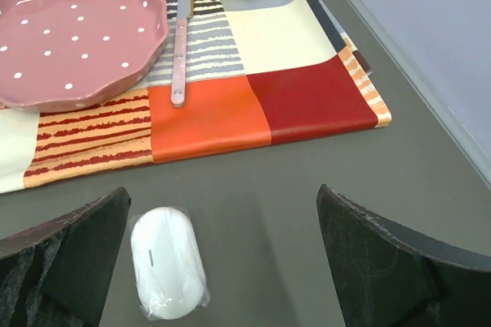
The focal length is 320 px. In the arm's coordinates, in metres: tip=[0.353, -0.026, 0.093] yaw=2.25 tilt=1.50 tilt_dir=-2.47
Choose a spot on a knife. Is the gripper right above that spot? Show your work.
Knife: pixel (180, 44)
Spot straight below the gripper: (223, 250)
Gap right in the image ≈ -0.043 m
Gap up in the image ≈ 0.195 m
Image right, in the arm's axes = (cos(yaw), sin(yaw)) = (cos(2.25), sin(2.25)) = (-0.628, 0.778)
Image up, in the arm's axes = (-sin(yaw), cos(yaw)) = (-0.778, -0.628)
Move = gap right · image right + gap up · image up = -0.043 · (-0.628, 0.778) + 0.195 · (-0.778, -0.628) = (-0.125, -0.156) m
New position = tip + move = (0.353, -0.026) + (-0.125, -0.156) = (0.228, -0.182) m
Distance to move = √((-0.125)² + (-0.156)²) = 0.200 m
Lined up (within 0.02 m)? 0.200 ≥ 0.02, so no
